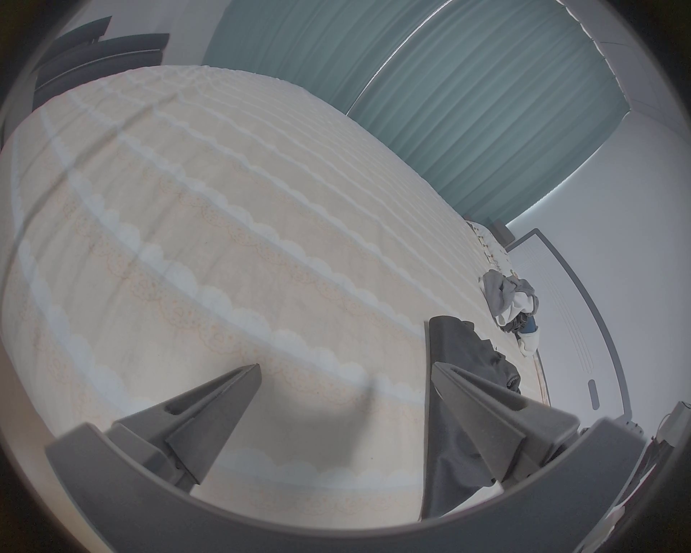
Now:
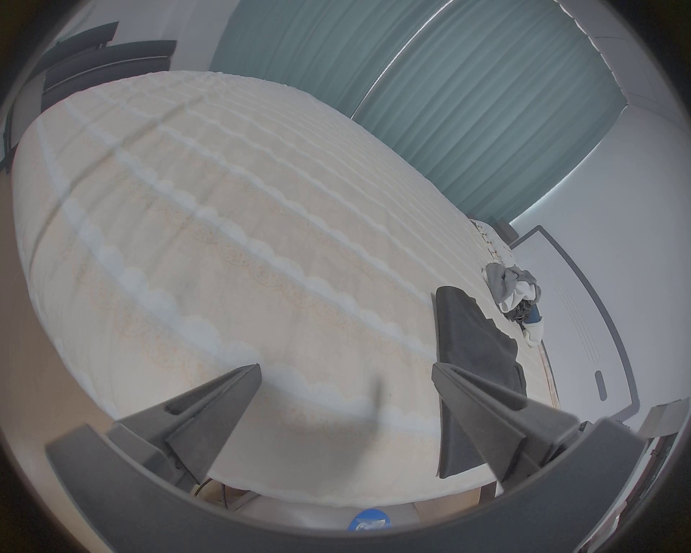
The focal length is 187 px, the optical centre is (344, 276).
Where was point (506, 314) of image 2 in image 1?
[503, 327]
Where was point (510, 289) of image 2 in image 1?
[508, 301]
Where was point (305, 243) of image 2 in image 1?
[273, 284]
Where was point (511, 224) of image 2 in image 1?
[507, 226]
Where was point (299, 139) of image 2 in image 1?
[281, 139]
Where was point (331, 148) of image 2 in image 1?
[319, 148]
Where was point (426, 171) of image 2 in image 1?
[423, 170]
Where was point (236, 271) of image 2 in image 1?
[184, 337]
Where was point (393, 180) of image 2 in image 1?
[388, 183]
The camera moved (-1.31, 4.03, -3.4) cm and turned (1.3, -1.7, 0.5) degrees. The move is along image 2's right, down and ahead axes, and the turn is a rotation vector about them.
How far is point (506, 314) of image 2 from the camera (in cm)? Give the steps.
In image 1: (503, 327)
Lens distortion: too large to triangulate
Depth ≈ 46.4 cm
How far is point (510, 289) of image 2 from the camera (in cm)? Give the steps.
In image 1: (508, 301)
Lens distortion: too large to triangulate
Depth ≈ 44.8 cm
